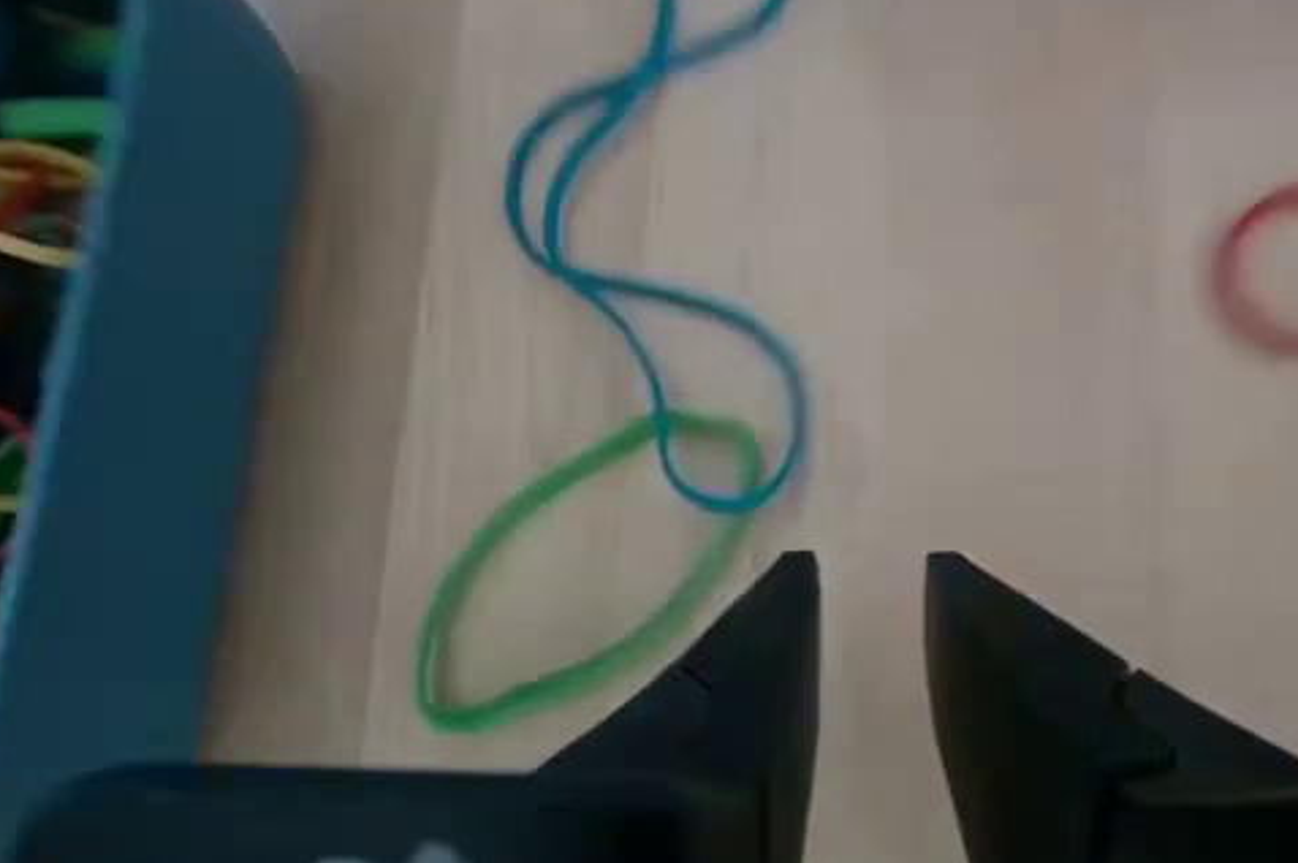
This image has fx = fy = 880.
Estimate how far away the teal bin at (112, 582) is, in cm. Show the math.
Actual size ≈ 13.8 cm
Edge pixels: (41, 796), (239, 1)
Size in pixels = √((239 - 41)² + (796 - 1)²) = 819 px
Depth = focal length · actual size / size in pixels = 880 · 13.8 / 819 = 14.8 cm
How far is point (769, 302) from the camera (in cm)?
16.3
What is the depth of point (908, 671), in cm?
14.5
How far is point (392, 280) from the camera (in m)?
0.180
